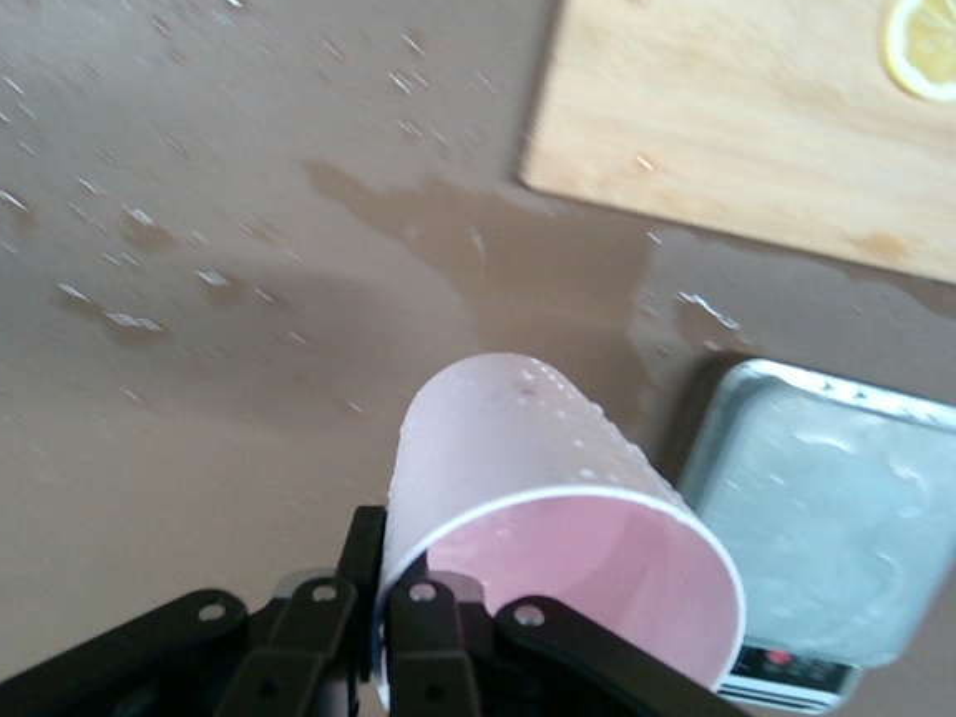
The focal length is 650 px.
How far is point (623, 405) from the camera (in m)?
0.344
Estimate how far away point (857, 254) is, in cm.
30.9
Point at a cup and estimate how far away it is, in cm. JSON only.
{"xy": [521, 493], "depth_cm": 12.1}
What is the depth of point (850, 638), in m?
0.343
